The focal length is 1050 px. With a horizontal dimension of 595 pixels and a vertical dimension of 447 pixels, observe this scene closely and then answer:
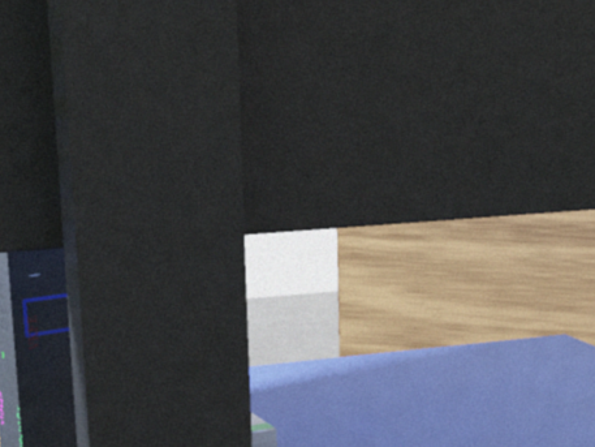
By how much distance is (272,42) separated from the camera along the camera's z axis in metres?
0.376

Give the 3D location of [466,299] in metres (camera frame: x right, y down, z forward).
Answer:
(0.223, 0.100, 1.374)

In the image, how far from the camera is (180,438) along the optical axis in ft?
1.151

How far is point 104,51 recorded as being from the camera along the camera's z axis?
329 millimetres

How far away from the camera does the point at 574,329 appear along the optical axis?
131.6 cm

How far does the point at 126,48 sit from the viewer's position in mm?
331

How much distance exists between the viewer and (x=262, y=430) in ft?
1.758

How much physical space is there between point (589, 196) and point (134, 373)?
0.673 ft

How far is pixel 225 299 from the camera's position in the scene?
0.351 m

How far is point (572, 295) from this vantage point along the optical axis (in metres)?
1.312

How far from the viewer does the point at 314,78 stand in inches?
15.09

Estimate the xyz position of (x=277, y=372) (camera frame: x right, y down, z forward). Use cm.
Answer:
(-1.4, 10.6, 74.7)

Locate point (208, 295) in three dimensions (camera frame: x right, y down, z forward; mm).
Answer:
(-29, 24, 349)
